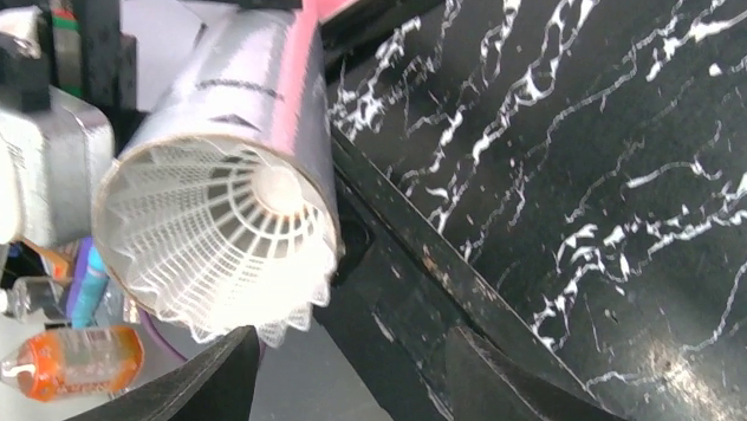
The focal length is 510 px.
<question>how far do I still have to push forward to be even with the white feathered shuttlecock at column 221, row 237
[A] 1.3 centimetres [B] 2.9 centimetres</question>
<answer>B</answer>
